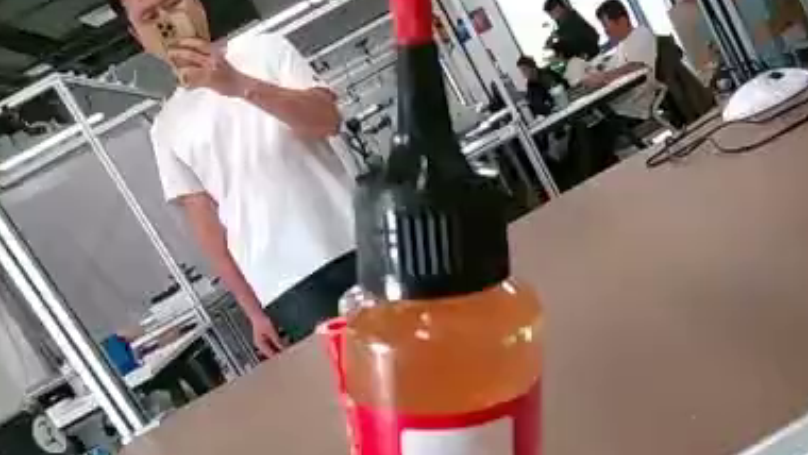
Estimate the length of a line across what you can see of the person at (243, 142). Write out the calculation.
True size ≈ 49.4 cm
Edges: (158, 167), (342, 115)
Apparent size = √((342 - 158)² + (167 - 115)²) = 191 px
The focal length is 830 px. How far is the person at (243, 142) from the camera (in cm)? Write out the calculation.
Distance = focal length × true size / apparent size = 830 × 49.4 / 191 = 214.7 cm
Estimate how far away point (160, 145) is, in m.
2.07
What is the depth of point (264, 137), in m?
1.95
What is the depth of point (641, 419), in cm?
45.0
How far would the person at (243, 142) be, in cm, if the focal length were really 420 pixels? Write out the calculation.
Distance = focal length × true size / apparent size = 420 × 49.4 / 191 = 108.6 cm
